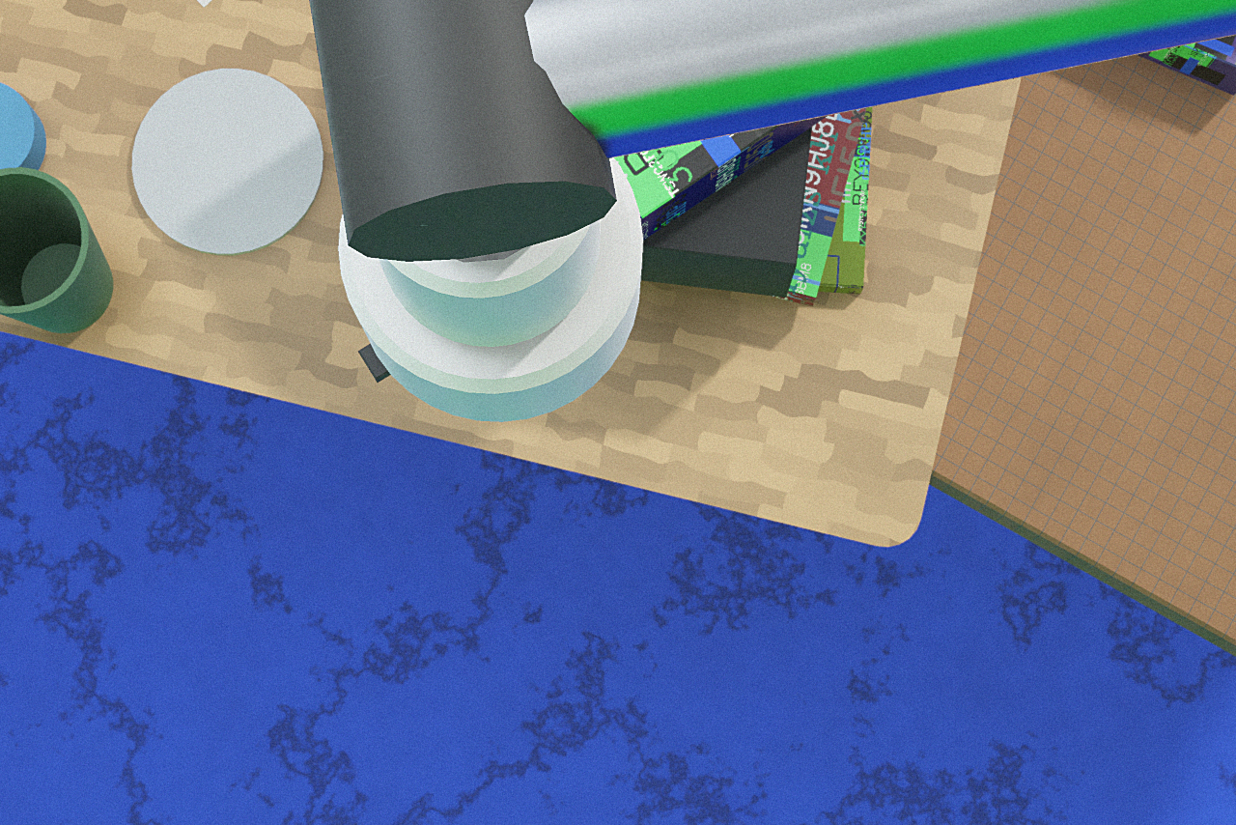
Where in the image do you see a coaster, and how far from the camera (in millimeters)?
[228,161], 1092 millimeters

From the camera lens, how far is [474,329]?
57.6 cm

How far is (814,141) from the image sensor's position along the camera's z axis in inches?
41.95

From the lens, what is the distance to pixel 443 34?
17.53 inches

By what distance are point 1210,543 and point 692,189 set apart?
1.010 ft

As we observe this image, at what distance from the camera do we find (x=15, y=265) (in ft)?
3.520

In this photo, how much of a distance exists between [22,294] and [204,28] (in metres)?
0.155

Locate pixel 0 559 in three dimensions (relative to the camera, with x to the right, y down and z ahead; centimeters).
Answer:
(-48.7, 11.6, 180.1)

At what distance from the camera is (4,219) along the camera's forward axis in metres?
1.038

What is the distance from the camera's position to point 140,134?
1094 mm

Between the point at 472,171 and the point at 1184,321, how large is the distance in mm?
707

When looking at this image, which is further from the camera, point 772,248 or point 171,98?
point 171,98

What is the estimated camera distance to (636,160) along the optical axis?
0.952m

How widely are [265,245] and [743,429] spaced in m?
0.243

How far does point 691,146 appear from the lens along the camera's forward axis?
37.51 inches

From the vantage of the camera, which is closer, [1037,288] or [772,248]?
[772,248]

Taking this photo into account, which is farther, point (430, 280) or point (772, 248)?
point (772, 248)

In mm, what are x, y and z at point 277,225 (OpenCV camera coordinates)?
(-162, -89, 1087)
